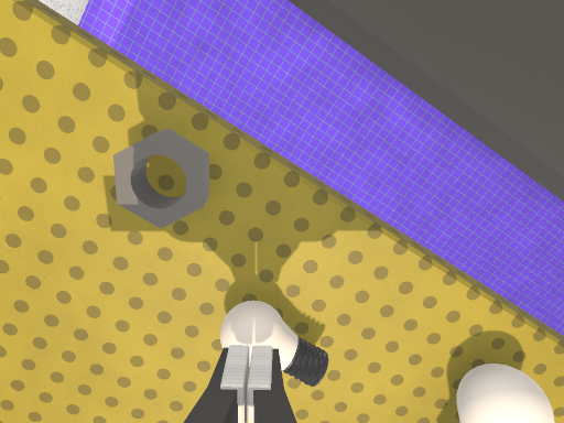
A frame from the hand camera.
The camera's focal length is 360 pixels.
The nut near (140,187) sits 14 cm from the camera.
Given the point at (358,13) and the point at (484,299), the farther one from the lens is the point at (358,13).
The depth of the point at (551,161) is 66 cm.
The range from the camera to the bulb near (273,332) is 15 cm.
